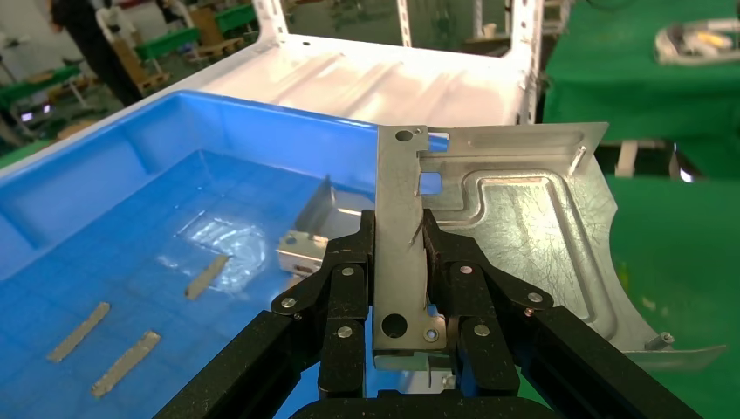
### How far off is pixel (718, 398) from whoever took this picture?
1: 437 millimeters
2: 722 millimeters
1

### Is pixel (527, 36) in front of pixel (550, 99), as seen from the camera?
1: No
2: Yes
2

### Compute the depth of pixel (520, 65) in camera coordinates.
1: 614 millimeters
2: 1280 millimeters
3: 295 millimeters
4: 141 millimeters
1

